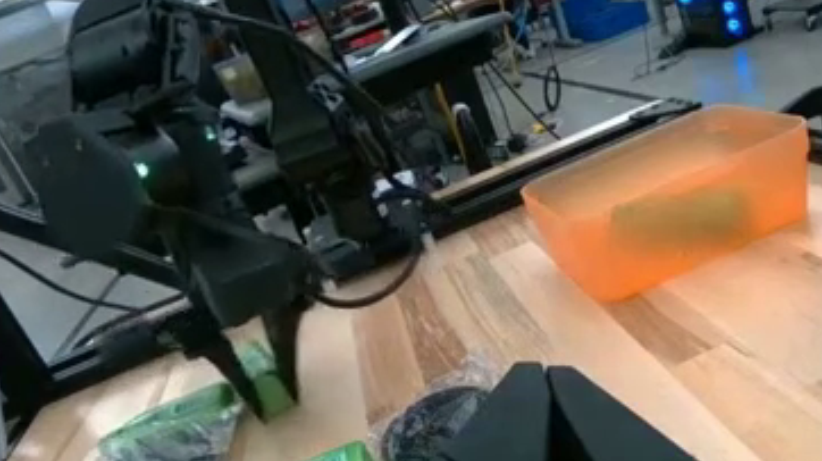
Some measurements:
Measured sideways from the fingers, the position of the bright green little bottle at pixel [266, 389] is one hundred fifty-seven millimetres to the left.
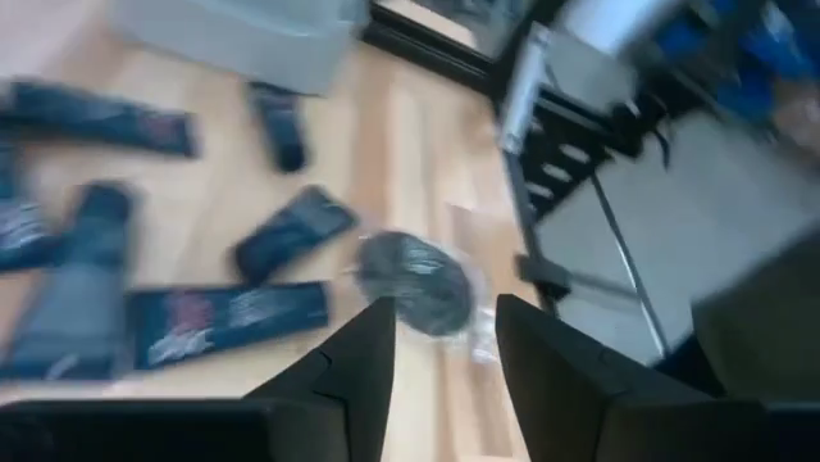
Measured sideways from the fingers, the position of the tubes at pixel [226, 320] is one hundred eight millimetres to the left.
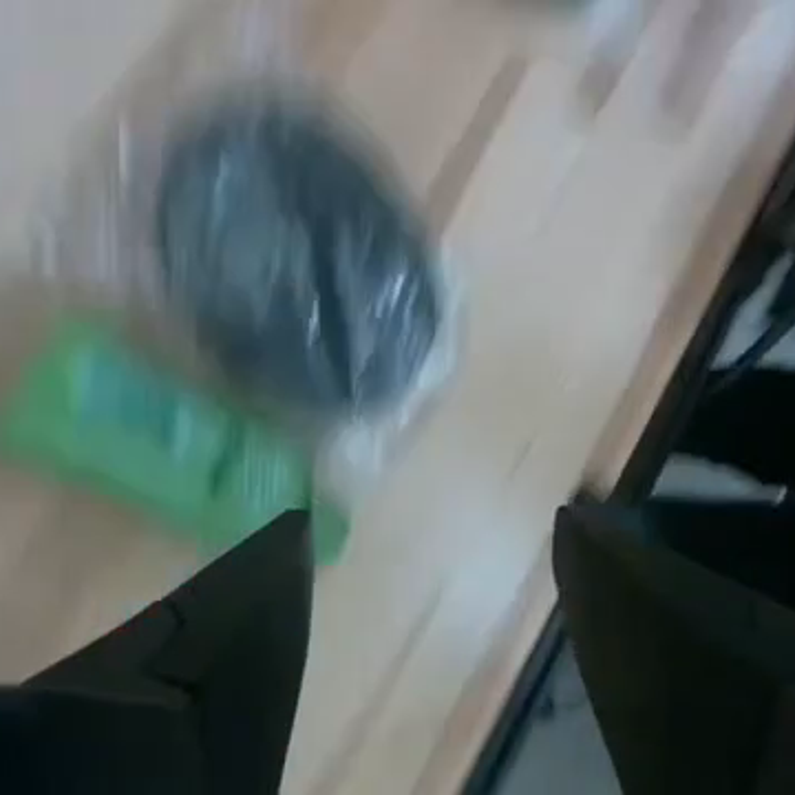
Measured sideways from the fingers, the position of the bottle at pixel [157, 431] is sixty-five millimetres to the left.
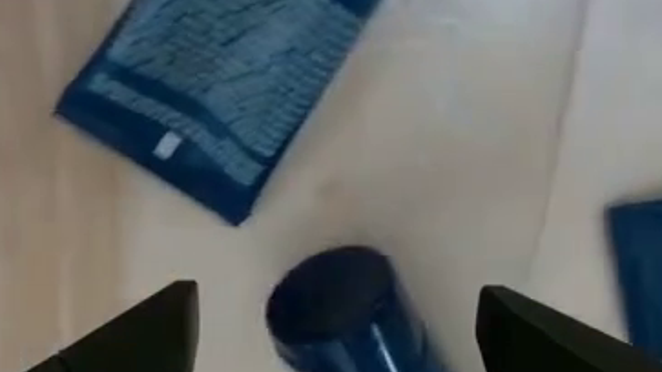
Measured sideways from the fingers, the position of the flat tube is seventeen millimetres to the left.
